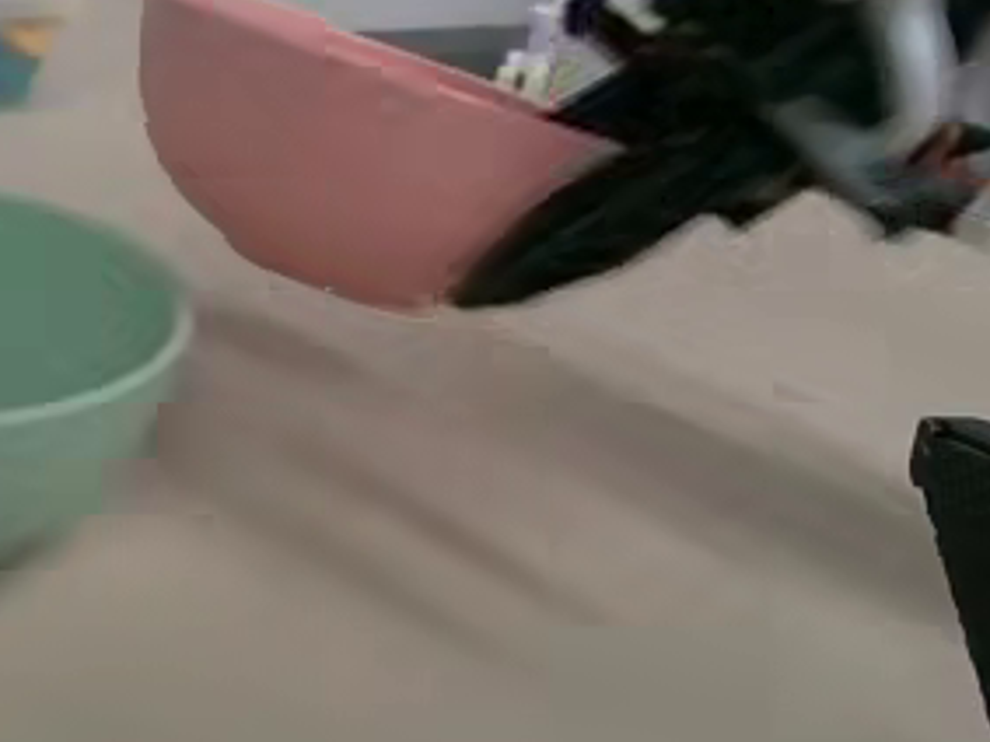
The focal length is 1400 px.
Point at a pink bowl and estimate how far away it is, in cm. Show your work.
Location: (330, 127)
Opposite edges: (142, 87), (508, 225)
Apparent size = sqrt((508 - 142)^2 + (225 - 87)^2) = 391 px
Actual size: about 9.8 cm
Distance from the camera = focal length * actual size / apparent size = 1400 * 9.8 / 391 = 35.1 cm
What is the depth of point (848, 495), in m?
0.409
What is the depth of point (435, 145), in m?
0.319
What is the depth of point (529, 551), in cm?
35.1
